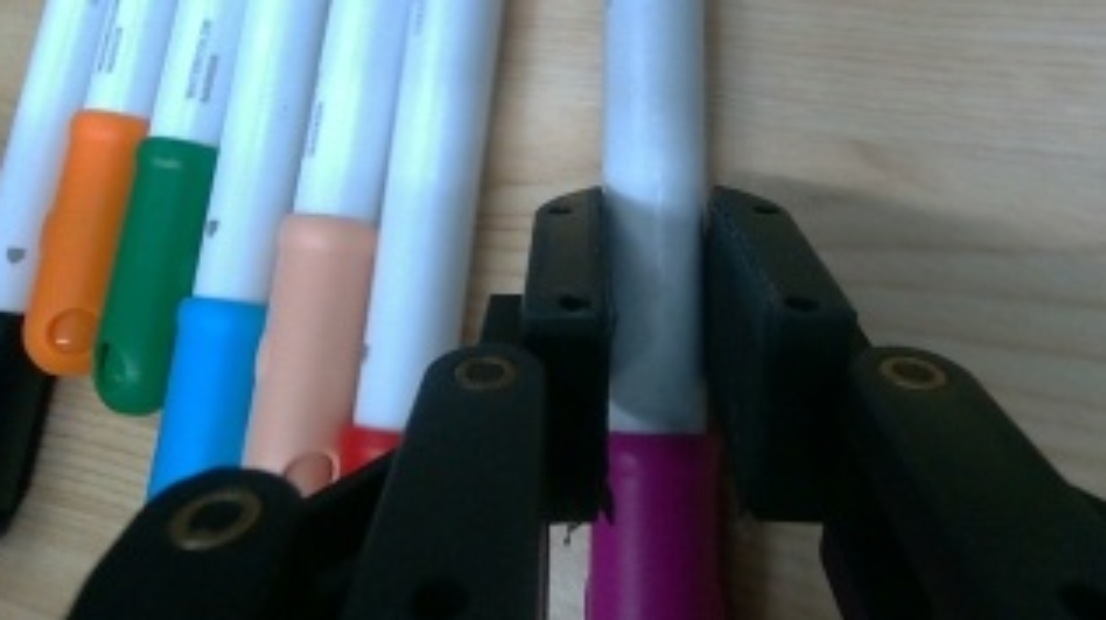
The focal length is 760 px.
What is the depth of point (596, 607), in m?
0.084
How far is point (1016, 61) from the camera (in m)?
0.107
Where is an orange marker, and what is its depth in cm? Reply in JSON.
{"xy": [85, 208], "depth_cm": 13.5}
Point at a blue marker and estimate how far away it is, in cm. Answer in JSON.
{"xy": [250, 155], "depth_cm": 12.7}
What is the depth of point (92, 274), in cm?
13.3
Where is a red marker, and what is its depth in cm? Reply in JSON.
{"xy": [435, 134], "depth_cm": 11.9}
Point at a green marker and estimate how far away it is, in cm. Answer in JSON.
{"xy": [180, 68], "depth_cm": 13.5}
